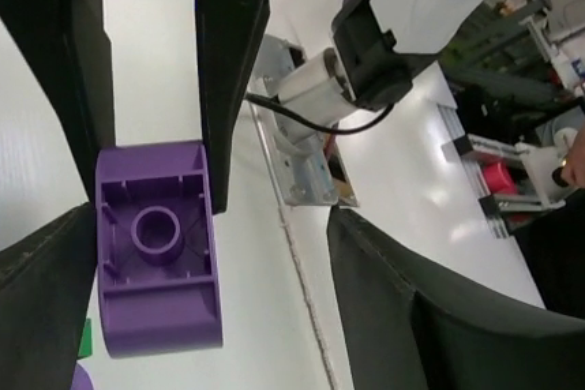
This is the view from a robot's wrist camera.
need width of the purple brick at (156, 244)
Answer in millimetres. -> roughly 32 millimetres
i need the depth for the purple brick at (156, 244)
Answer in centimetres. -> Roughly 15.6 centimetres.
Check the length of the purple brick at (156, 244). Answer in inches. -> Approximately 2.3 inches.
